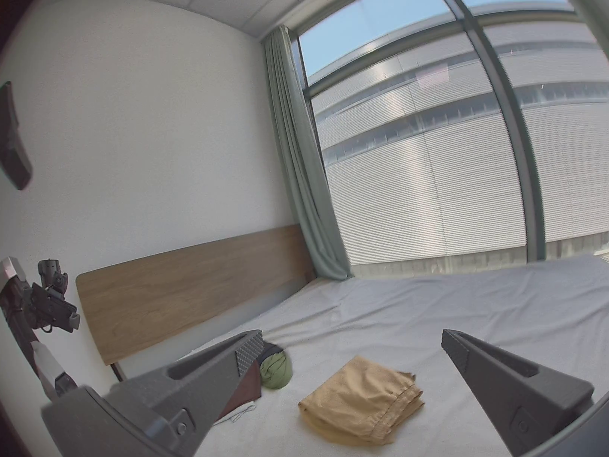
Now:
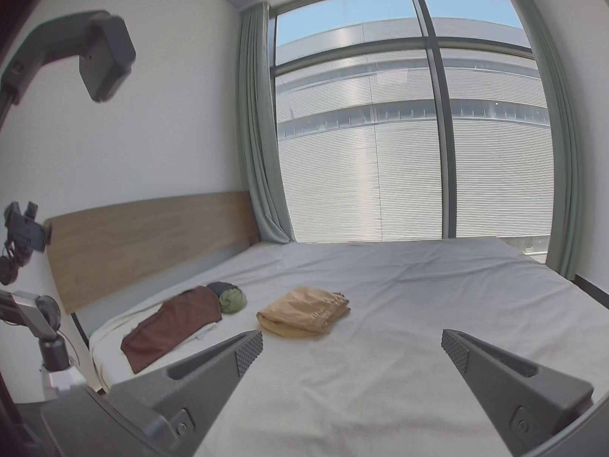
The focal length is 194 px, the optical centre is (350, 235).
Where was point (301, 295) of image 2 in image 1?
[357, 379]
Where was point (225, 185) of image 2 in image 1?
[275, 221]
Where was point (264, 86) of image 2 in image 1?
[300, 110]
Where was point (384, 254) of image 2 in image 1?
[463, 294]
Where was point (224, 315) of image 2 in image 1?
[264, 391]
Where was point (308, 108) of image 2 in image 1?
[351, 126]
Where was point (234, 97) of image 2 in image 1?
[272, 128]
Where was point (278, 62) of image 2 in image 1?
[310, 83]
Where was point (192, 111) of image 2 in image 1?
[228, 149]
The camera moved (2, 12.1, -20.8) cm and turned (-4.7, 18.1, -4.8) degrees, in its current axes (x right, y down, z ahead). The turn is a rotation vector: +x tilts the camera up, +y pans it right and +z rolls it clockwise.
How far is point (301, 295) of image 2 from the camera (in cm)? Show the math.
In image 1: (357, 379)
Lens distortion: too large to triangulate
Depth by eye ≈ 65.5 cm
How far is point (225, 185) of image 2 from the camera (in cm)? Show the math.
In image 1: (275, 221)
Lens distortion: too large to triangulate
Depth by eye ≈ 135.2 cm
